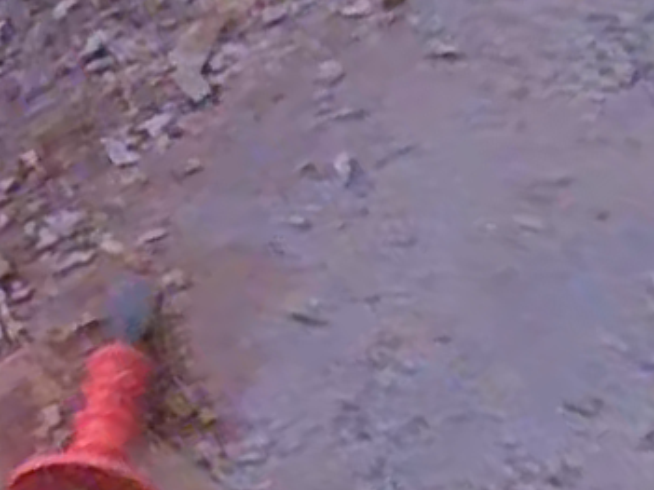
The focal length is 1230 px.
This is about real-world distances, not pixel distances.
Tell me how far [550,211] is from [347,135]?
13.6 centimetres

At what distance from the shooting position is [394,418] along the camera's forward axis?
0.70 metres

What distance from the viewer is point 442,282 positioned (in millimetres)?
741

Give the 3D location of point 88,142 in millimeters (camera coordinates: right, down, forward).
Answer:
(-154, -66, 793)

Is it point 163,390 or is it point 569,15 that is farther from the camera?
point 569,15

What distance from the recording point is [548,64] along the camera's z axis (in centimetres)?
81.6

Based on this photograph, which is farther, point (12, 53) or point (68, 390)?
point (12, 53)

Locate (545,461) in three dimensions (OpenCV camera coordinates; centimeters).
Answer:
(12.1, 12.0, 68.7)

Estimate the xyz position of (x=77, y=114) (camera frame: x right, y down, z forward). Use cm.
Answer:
(-16.3, -8.5, 80.2)

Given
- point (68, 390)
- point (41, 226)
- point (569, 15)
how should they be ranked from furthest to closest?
1. point (569, 15)
2. point (41, 226)
3. point (68, 390)

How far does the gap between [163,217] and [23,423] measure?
0.514 ft

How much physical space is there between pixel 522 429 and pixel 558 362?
0.153 ft

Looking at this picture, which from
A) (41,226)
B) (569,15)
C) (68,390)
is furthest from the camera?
(569,15)

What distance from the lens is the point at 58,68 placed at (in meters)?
0.81

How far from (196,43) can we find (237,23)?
0.03m

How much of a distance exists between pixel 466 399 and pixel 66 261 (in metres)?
0.25

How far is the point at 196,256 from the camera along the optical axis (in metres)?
0.74

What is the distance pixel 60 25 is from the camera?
2.712 feet

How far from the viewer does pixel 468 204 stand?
2.505 ft

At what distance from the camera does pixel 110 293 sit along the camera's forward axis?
0.72 metres

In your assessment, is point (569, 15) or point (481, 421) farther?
point (569, 15)

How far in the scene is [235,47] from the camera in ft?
2.70

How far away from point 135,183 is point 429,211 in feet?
0.60
